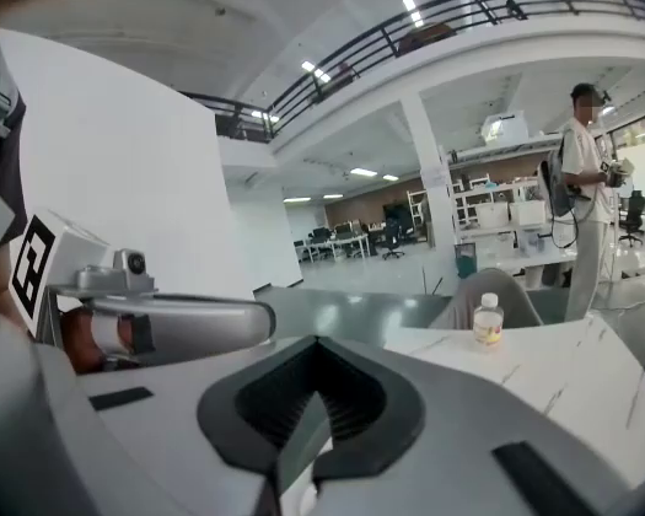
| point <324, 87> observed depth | 2.2m |
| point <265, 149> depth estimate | 2.9m |
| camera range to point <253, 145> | 2.7m |
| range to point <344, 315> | 2.4m |
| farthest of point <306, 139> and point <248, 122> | point <248, 122> |
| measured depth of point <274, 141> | 2.8m |
